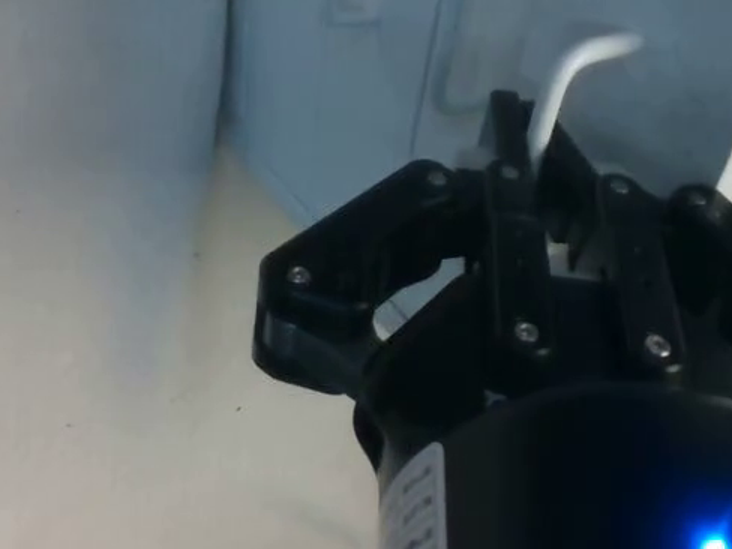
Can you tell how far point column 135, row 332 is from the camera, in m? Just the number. 0.60
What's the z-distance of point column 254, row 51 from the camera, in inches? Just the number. 19
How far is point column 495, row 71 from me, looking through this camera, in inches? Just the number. 13
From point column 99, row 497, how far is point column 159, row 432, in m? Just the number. 0.07
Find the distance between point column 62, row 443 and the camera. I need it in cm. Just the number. 63
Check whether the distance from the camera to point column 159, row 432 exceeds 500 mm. Yes.
